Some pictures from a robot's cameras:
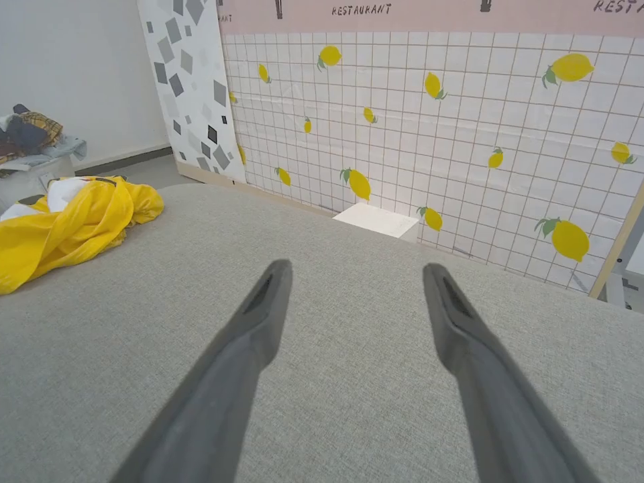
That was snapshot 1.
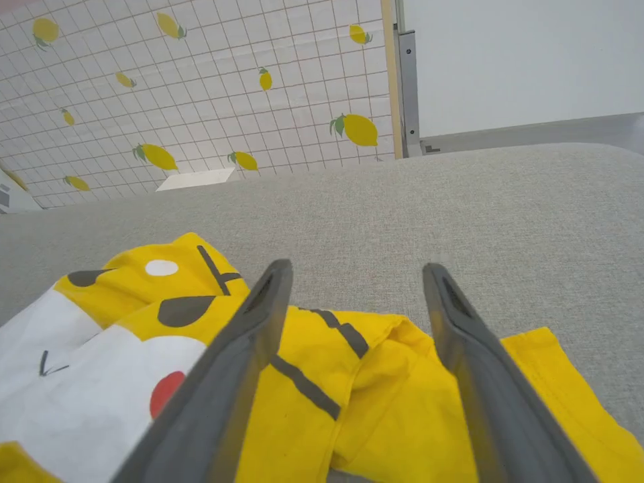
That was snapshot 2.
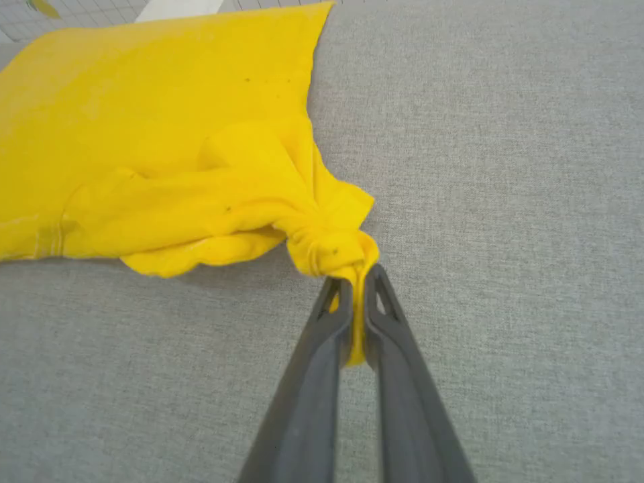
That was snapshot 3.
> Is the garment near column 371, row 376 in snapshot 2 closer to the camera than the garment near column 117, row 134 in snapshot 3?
Yes
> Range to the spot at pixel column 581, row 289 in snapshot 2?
20.0 centimeters
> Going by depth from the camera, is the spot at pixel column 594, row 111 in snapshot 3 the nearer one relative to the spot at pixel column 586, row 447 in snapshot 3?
No
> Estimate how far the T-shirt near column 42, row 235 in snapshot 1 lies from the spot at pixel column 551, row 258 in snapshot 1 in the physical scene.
95.5 centimeters
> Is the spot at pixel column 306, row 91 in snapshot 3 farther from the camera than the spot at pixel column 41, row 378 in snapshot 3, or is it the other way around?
The spot at pixel column 306, row 91 in snapshot 3
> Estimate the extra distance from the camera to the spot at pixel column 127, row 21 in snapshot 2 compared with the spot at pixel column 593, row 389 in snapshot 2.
59.3 centimeters
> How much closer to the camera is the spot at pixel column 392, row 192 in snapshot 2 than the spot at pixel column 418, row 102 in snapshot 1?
48.5 centimeters
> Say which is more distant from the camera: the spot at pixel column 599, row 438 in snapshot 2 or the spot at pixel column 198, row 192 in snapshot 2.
The spot at pixel column 198, row 192 in snapshot 2
